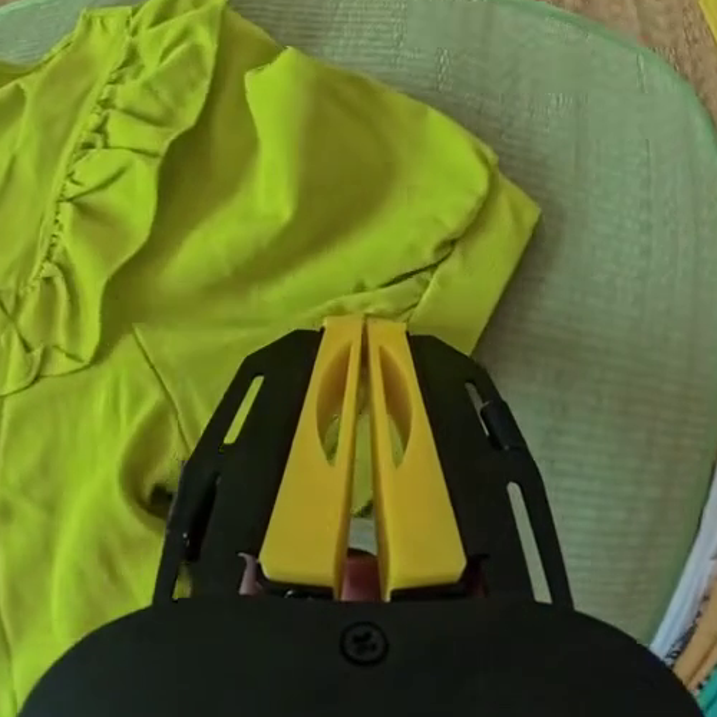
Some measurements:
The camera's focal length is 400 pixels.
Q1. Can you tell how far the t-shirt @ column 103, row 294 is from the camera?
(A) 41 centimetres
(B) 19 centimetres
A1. (B) 19 centimetres

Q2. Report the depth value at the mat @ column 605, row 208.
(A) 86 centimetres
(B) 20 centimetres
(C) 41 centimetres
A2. (B) 20 centimetres

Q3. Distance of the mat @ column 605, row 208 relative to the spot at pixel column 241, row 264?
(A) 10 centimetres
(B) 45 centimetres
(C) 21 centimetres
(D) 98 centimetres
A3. (C) 21 centimetres

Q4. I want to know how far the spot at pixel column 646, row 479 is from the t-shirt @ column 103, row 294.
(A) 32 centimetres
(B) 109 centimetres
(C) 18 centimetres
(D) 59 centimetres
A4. (A) 32 centimetres

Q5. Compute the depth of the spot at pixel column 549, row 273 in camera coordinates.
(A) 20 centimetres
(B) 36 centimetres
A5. (A) 20 centimetres

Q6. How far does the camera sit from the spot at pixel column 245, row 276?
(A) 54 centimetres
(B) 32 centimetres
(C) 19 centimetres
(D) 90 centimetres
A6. (C) 19 centimetres

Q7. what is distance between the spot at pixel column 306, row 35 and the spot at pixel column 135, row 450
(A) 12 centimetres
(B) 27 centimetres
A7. (B) 27 centimetres

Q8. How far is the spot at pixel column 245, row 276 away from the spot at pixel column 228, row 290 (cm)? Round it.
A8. 1 centimetre

